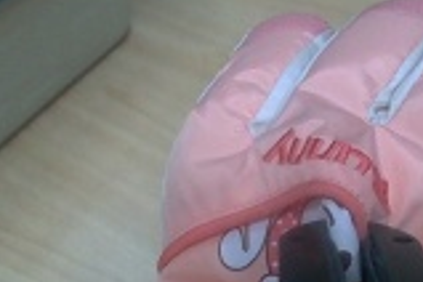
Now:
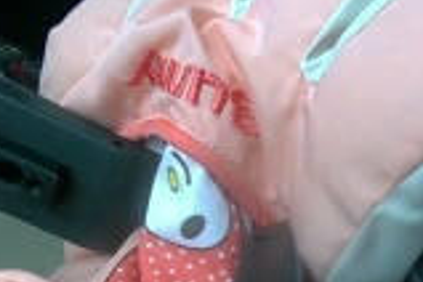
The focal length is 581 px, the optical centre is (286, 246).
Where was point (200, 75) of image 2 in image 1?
moved
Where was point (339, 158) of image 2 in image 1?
moved
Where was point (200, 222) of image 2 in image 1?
moved
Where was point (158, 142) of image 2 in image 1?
moved
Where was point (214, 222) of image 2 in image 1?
moved
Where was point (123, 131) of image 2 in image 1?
moved
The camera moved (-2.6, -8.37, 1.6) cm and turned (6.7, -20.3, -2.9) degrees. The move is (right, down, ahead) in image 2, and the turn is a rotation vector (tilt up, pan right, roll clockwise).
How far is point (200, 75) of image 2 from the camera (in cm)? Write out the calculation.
Same point in image 1: it moved, so can't triangulate
Estimated depth ≈ 9.9 cm
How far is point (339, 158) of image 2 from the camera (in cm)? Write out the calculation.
Same point in image 1: it moved, so can't triangulate
Estimated depth ≈ 8.5 cm
